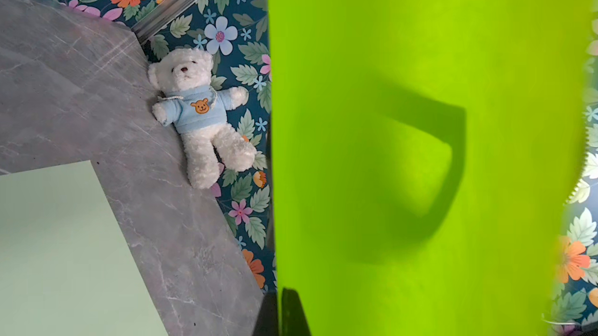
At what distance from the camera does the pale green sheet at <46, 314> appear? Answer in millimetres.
351
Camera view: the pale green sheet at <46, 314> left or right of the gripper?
left
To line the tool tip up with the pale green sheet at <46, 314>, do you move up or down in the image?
down
